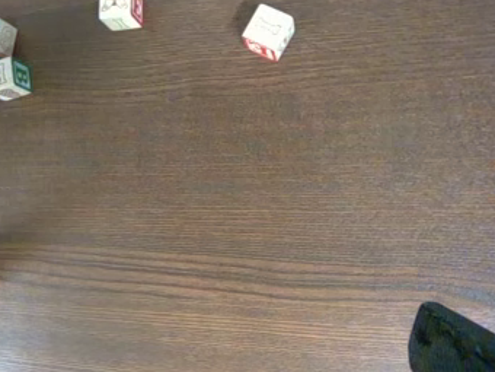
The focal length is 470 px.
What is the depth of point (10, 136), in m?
0.469
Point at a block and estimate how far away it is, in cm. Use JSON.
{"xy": [270, 28], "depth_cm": 37.8}
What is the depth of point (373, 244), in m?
0.360
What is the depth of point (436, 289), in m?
0.343
